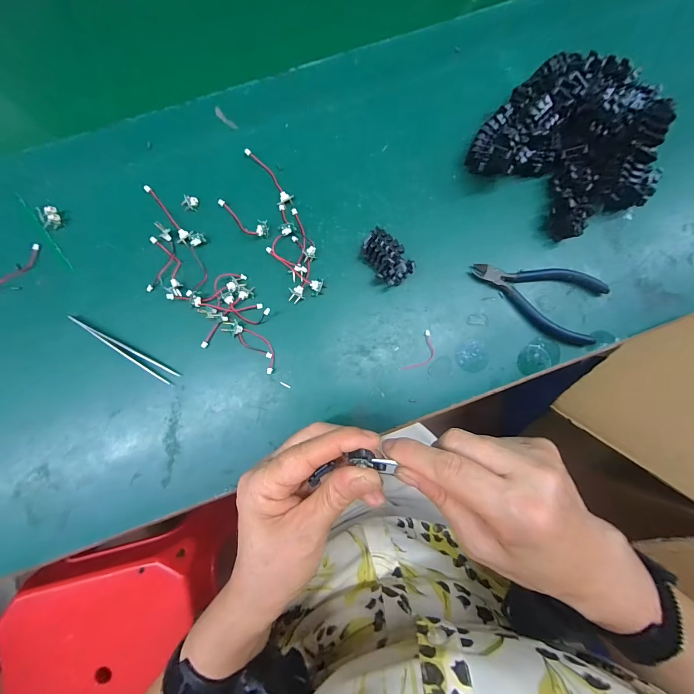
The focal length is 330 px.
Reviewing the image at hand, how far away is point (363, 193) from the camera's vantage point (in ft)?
0.990

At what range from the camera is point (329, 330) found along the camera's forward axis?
0.287 meters

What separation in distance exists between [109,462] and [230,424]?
0.341 feet

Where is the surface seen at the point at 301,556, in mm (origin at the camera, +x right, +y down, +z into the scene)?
(-27, 125, 194)

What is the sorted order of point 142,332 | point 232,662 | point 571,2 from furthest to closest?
point 571,2 → point 142,332 → point 232,662

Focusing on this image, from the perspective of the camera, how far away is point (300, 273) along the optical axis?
284 millimetres

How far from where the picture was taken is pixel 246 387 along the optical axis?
27.9cm

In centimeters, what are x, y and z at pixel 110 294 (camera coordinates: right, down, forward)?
(-20.7, -4.6, 28.7)

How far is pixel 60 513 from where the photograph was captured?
0.267m

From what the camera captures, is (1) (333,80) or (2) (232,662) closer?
(2) (232,662)

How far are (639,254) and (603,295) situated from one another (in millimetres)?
54

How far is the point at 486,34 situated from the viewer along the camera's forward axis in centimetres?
33.1

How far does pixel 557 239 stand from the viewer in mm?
297

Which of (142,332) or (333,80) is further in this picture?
(333,80)

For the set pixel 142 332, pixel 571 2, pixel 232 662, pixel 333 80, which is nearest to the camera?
pixel 232 662

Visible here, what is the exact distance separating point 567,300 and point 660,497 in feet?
0.774

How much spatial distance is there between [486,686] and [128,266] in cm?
38.0

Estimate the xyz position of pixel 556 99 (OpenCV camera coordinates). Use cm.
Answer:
(17.5, -20.7, 27.3)

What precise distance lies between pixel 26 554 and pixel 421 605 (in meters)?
0.327

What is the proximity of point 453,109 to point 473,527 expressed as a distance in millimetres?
360

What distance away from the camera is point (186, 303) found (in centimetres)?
28.1

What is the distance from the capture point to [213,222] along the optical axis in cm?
29.2

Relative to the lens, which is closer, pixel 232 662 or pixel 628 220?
pixel 232 662
